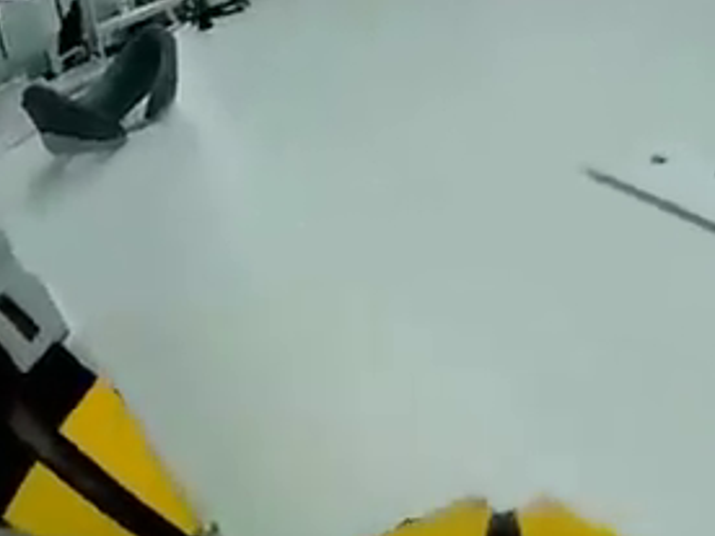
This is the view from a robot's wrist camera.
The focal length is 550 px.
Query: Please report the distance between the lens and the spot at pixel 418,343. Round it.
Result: 18 cm
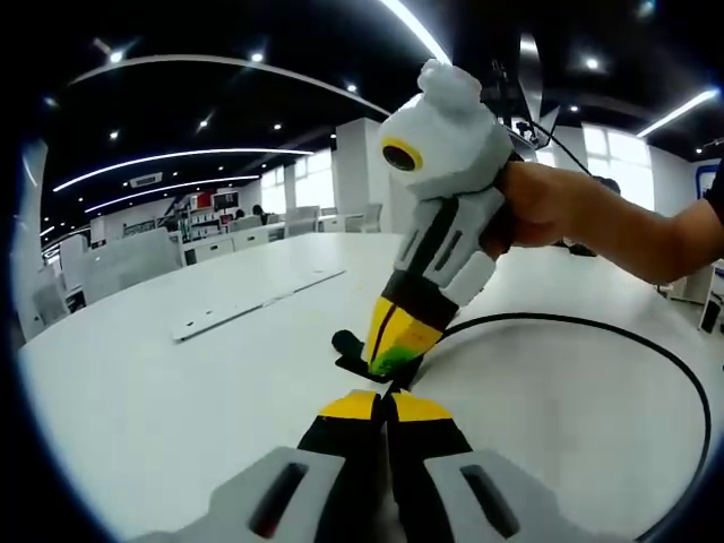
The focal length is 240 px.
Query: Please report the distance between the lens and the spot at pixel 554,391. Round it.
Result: 11 cm
